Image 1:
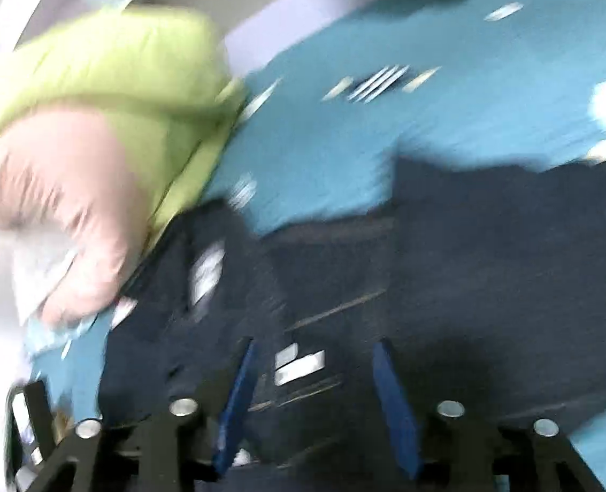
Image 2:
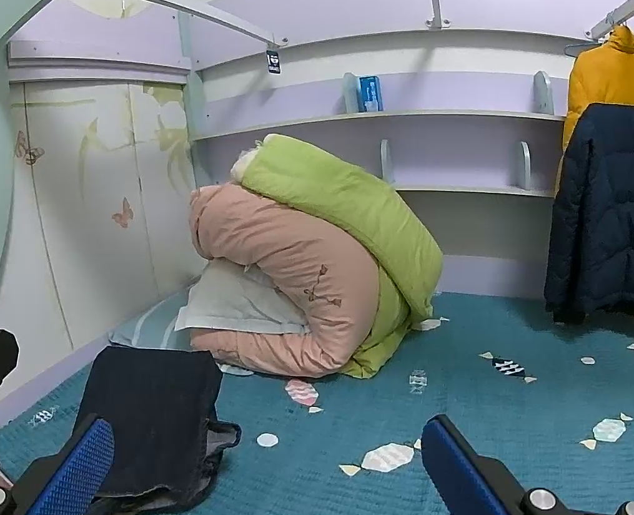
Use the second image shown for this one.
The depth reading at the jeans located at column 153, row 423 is 53.3 centimeters.
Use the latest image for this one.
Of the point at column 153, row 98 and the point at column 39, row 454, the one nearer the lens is the point at column 39, row 454.
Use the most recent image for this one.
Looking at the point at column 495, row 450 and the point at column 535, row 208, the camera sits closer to the point at column 495, row 450.
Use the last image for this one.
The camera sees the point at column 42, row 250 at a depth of 83.0 centimeters.
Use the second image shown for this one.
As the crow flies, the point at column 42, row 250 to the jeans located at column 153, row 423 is 62.5 centimeters.
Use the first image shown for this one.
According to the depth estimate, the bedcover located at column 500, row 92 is 27.3 centimeters from the camera.
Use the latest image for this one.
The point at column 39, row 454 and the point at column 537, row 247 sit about 155.8 centimeters from each other.
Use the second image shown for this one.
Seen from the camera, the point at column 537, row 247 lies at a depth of 119.3 centimeters.
